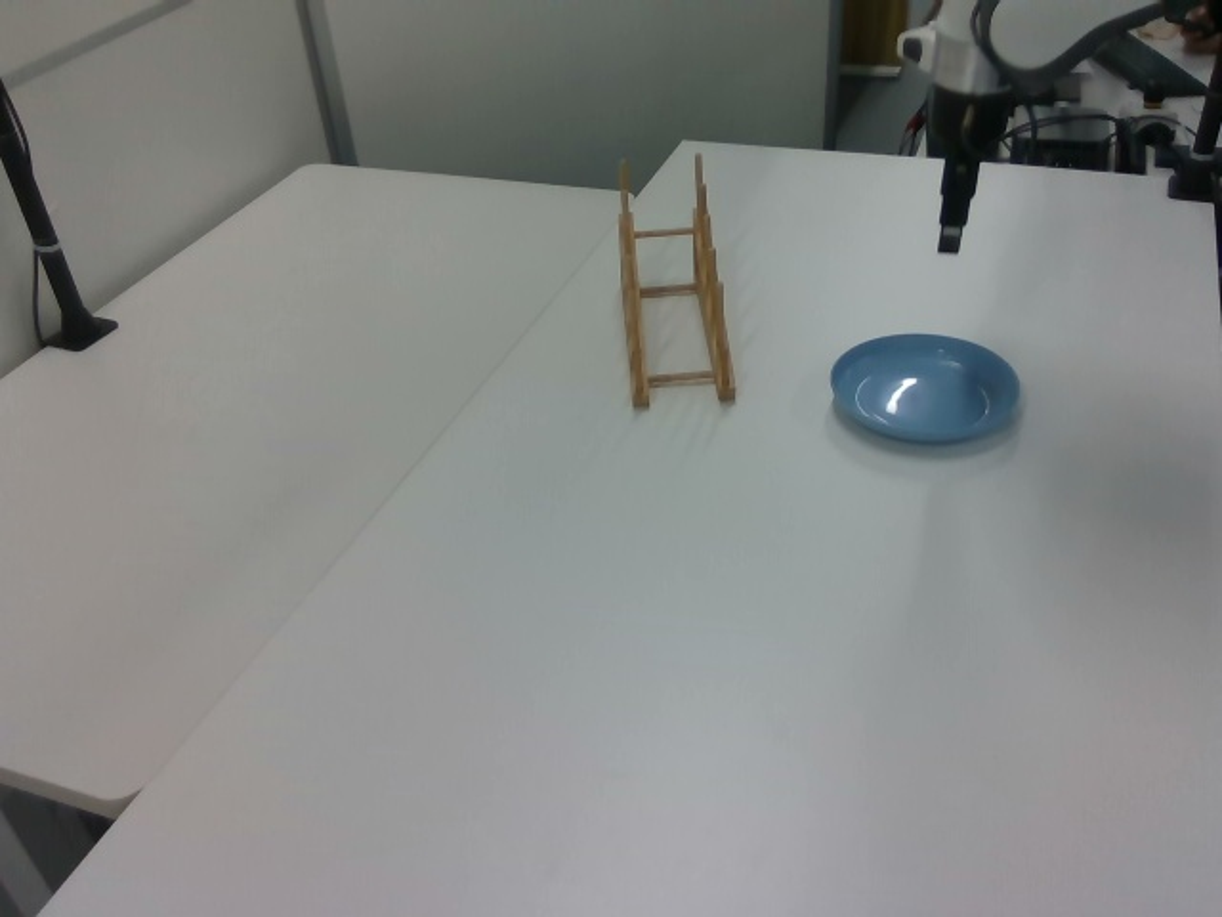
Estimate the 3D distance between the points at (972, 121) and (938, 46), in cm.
8.0
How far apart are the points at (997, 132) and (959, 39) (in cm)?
10.7
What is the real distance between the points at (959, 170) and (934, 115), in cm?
6.8
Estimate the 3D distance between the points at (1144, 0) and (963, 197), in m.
0.273
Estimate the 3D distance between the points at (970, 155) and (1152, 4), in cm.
26.5
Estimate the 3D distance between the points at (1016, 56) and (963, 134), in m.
0.173
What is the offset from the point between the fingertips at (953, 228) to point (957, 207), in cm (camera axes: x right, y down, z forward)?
1.3, -2.9, 3.0
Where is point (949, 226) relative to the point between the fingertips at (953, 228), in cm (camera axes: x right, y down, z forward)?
-2.2, 1.0, -6.1
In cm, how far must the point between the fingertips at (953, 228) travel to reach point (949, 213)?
8.8
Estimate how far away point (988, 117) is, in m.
1.139
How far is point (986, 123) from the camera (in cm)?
114.3
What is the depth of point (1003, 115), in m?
1.147
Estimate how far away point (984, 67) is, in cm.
110.0
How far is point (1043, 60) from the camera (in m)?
0.972
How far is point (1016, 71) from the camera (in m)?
0.998
